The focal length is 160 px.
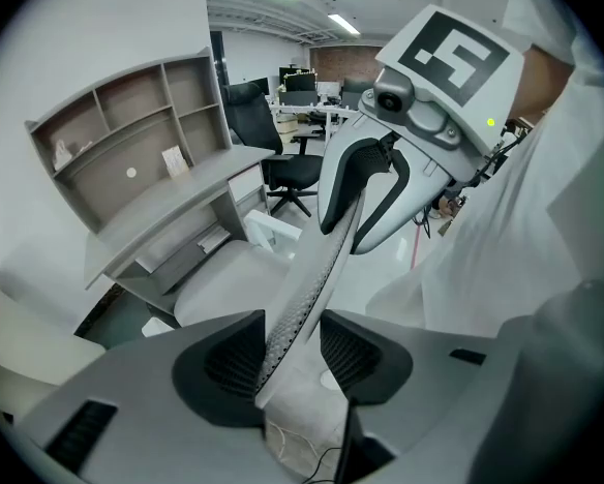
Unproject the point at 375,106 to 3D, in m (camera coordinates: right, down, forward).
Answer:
(0.056, -0.101, 0.087)

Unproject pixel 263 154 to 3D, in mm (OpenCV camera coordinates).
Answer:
(-197, -447, 715)

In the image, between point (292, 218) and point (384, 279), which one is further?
point (292, 218)

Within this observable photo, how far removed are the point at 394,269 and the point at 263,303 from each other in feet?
3.372

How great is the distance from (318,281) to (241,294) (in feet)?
1.763

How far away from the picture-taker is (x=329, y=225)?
0.443ft

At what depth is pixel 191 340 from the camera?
50mm

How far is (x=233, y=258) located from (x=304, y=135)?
1.219 metres

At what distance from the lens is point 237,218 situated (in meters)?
0.810

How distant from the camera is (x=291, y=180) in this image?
1.047 m

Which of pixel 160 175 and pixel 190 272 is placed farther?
pixel 190 272

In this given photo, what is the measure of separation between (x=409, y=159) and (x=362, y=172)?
0.197 ft

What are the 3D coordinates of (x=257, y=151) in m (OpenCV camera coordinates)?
(-0.243, -0.493, 0.752)

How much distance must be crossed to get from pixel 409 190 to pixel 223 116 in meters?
1.033

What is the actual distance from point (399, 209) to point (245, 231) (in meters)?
0.885

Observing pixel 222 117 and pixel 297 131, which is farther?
pixel 297 131

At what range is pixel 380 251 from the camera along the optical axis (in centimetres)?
121.1

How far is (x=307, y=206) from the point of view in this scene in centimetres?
157.0

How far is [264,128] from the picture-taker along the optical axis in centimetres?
110.6

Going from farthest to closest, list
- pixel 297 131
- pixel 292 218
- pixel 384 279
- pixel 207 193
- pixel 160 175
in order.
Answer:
1. pixel 297 131
2. pixel 292 218
3. pixel 384 279
4. pixel 160 175
5. pixel 207 193

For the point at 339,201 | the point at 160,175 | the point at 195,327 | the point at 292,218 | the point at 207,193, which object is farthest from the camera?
the point at 292,218

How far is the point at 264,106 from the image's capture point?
41.84 inches

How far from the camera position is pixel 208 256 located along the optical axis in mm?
895
